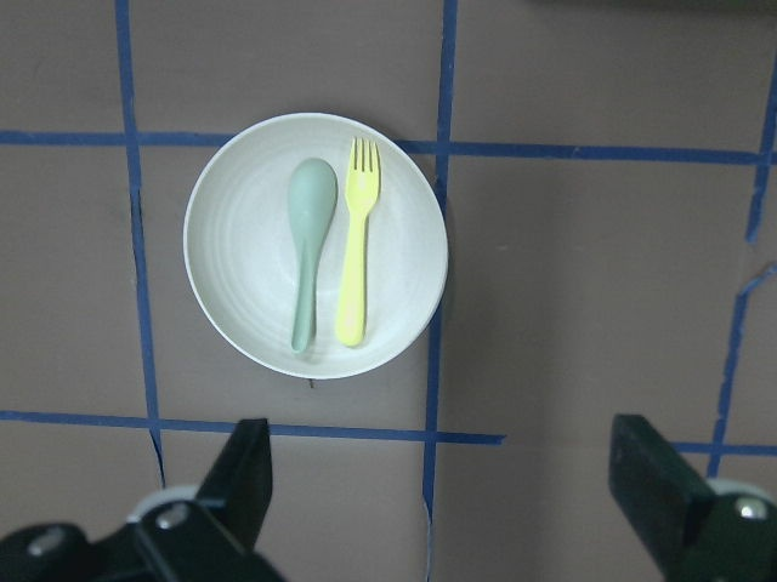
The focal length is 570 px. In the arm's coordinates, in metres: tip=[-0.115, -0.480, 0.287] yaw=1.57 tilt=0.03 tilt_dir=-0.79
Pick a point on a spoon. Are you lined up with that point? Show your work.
Spoon: pixel (313, 181)
Where the gripper would land: (429, 256)
Error right in the picture ≈ -0.085 m
Error up in the picture ≈ 0.059 m
Picture right, in the arm's axes = (cos(yaw), sin(yaw)) = (cos(1.57), sin(1.57)) = (0.001, 1.000)
Picture up, in the arm's axes = (-sin(yaw), cos(yaw)) = (-1.000, 0.001)
Move = error right × picture right + error up × picture up = -0.085 × (0.001, 1.000) + 0.059 × (-1.000, 0.001) = (-0.059, -0.085) m
New position = tip + move = (-0.115, -0.480) + (-0.059, -0.085) = (-0.174, -0.565) m
Length of the move = √((-0.059)² + (-0.085)²) = 0.103 m
Lined up (within 0.02 m)? 0.103 ≥ 0.02, so no
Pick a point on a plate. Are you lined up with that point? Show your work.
Plate: pixel (238, 247)
Where the gripper would land: (429, 256)
Error right in the picture ≈ -0.147 m
Error up in the picture ≈ 0.009 m
Picture right, in the arm's axes = (cos(yaw), sin(yaw)) = (cos(1.57), sin(1.57)) = (0.001, 1.000)
Picture up, in the arm's axes = (-sin(yaw), cos(yaw)) = (-1.000, 0.001)
Move = error right × picture right + error up × picture up = -0.147 × (0.001, 1.000) + 0.009 × (-1.000, 0.001) = (-0.009, -0.147) m
New position = tip + move = (-0.115, -0.480) + (-0.009, -0.147) = (-0.124, -0.627) m
Length of the move = √((-0.009)² + (-0.147)²) = 0.147 m
Lined up (within 0.02 m)? 0.147 ≥ 0.02, so no
